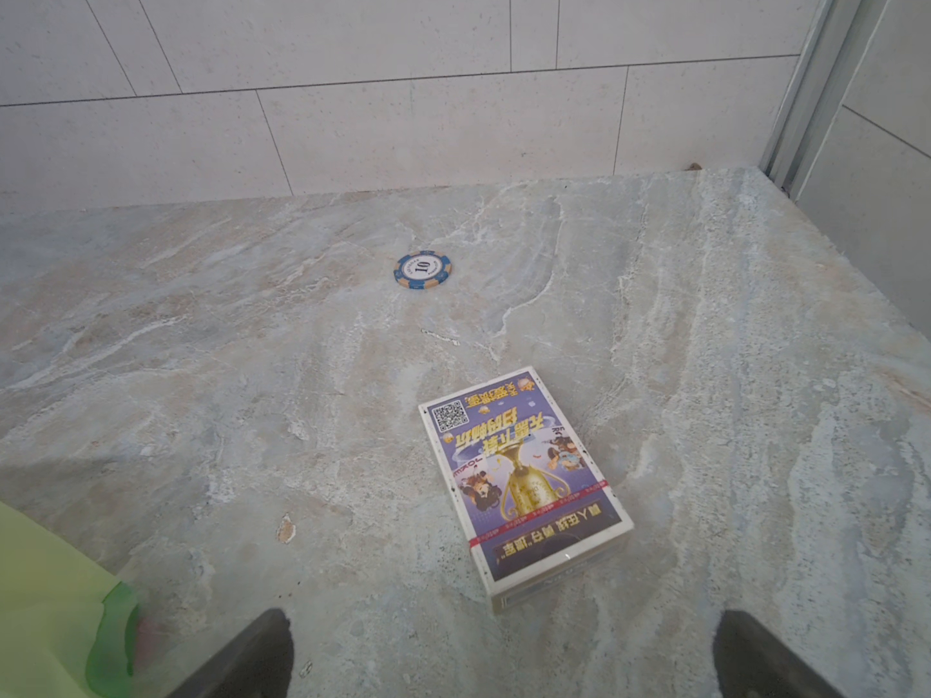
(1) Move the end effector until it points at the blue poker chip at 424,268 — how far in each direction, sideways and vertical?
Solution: 5.8 cm left, then 1.6 cm up
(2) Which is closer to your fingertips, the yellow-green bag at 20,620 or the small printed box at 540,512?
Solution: the small printed box
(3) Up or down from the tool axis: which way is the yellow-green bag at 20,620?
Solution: down
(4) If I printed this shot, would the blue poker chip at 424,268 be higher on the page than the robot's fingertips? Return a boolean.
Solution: true
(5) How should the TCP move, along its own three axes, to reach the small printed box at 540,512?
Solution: 1.3 cm right, then 3.0 cm down, then 6.6 cm forward
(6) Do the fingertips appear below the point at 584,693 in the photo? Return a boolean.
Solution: false
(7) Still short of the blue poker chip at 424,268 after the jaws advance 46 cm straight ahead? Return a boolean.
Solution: false
